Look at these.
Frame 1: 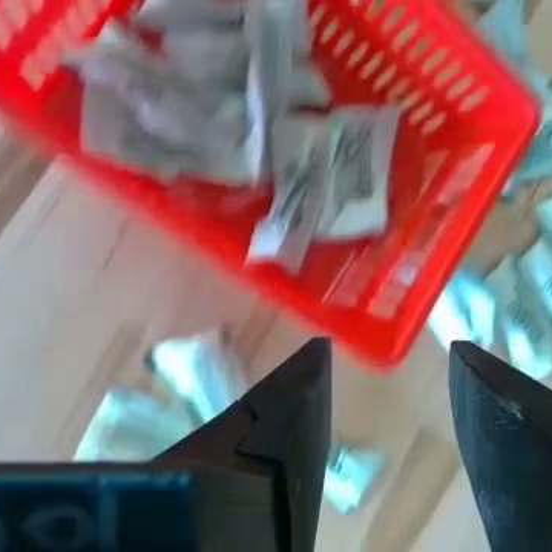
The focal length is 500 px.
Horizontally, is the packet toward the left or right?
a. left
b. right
b.
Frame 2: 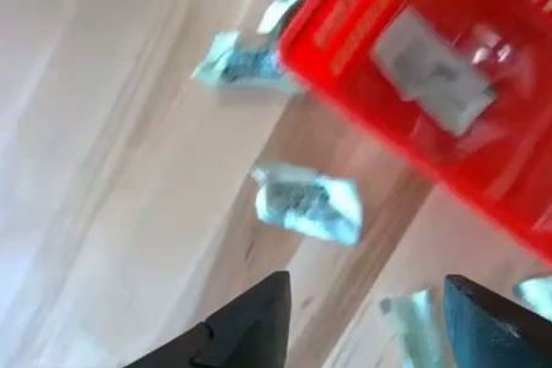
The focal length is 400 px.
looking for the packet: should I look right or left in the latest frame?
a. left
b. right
b.
